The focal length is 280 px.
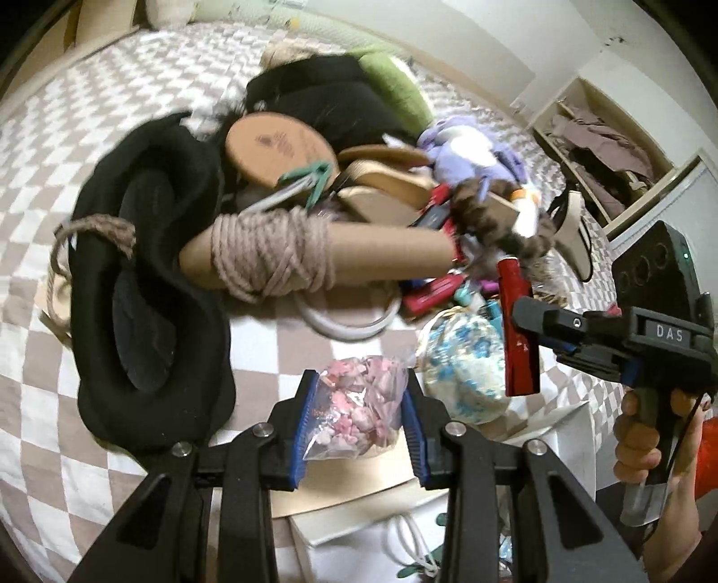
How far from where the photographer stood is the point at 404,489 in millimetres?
141

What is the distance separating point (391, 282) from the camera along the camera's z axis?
23.2 cm

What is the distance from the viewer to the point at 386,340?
21.6cm

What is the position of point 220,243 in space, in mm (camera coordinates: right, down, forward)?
(-79, -37, 142)

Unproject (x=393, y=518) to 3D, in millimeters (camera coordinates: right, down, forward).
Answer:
(25, 142, 144)

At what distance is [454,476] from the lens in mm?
63

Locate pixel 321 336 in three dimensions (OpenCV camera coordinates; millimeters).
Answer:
(-25, 21, 195)

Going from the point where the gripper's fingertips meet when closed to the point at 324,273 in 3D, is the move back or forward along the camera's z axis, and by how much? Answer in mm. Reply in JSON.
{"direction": "forward", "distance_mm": 40}

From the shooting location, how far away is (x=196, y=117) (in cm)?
25.0

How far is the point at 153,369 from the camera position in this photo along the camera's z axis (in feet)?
0.347

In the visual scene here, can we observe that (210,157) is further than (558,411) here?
No

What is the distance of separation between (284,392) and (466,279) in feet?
0.678

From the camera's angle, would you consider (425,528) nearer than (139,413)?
No

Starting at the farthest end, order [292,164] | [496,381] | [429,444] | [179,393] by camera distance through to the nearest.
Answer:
1. [496,381]
2. [292,164]
3. [179,393]
4. [429,444]

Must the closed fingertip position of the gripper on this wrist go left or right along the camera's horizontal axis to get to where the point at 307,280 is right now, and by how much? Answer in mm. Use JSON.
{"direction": "left", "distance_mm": 30}

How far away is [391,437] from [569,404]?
333mm

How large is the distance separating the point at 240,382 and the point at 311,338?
0.059 m

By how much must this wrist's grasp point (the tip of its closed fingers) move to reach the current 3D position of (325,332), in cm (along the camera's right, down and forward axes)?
(-2.2, -1.6, 6.5)

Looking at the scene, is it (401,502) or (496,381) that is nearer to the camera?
(401,502)

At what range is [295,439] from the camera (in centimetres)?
7.7

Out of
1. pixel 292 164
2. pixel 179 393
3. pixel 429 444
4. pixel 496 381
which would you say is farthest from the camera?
pixel 496 381

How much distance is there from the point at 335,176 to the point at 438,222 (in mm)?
117

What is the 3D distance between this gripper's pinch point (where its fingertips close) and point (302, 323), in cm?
7.7

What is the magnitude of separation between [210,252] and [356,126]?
0.666ft

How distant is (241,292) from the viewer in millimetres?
158

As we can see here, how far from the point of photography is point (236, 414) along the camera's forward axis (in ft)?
0.472

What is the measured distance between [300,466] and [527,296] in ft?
0.477
